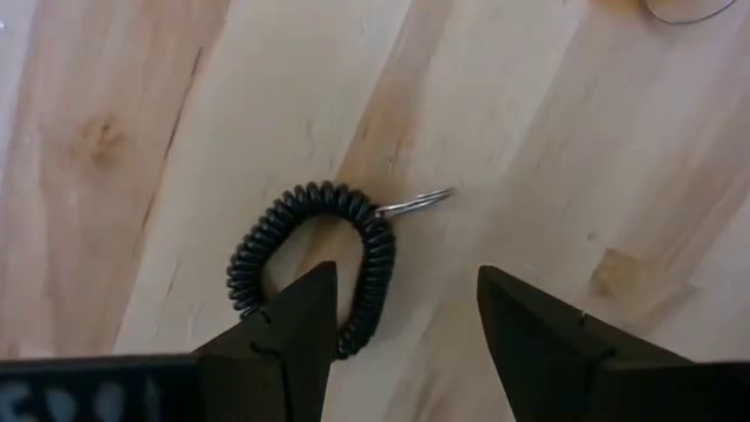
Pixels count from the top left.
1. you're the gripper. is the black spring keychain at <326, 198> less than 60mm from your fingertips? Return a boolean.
true
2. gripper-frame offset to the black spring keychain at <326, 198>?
25mm to the left, 22mm up, 7mm forward
